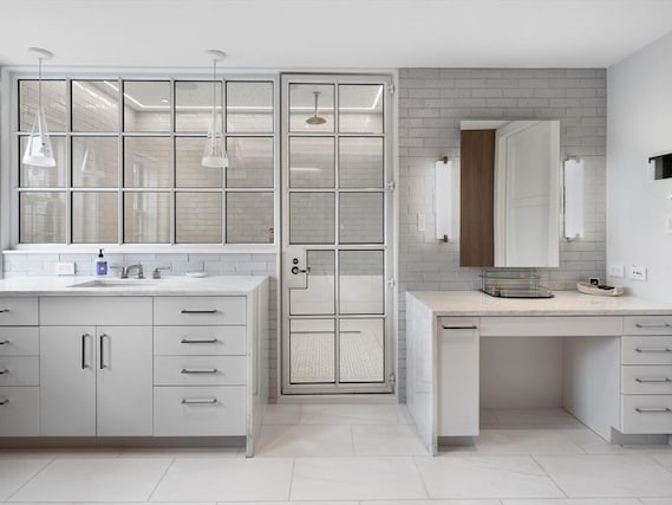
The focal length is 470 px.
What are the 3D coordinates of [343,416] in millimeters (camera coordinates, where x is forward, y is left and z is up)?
(3358, -51, -1178)

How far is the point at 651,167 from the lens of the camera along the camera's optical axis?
3.00 metres

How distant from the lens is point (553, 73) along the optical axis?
355cm

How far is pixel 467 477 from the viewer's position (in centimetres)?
255

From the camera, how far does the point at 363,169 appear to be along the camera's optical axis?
3.66 m

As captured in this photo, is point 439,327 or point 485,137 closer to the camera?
point 439,327

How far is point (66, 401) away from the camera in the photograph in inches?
109

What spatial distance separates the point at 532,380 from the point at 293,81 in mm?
2930

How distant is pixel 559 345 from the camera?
3.58 metres

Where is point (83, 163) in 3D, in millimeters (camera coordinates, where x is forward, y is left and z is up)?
(3570, 1940, 680)

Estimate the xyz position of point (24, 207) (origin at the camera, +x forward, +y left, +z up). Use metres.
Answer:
(3.55, 2.39, 0.34)

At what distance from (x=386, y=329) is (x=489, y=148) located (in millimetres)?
1568

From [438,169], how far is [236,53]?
1672mm

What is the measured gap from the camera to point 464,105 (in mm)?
3547

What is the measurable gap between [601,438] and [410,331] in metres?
1.38

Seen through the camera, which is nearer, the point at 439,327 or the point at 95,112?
the point at 439,327

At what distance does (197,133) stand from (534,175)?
2.55 metres

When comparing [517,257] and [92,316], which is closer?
[92,316]

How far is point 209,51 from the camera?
320 cm

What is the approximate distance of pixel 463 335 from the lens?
2.75 meters

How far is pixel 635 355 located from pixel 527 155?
5.00 ft
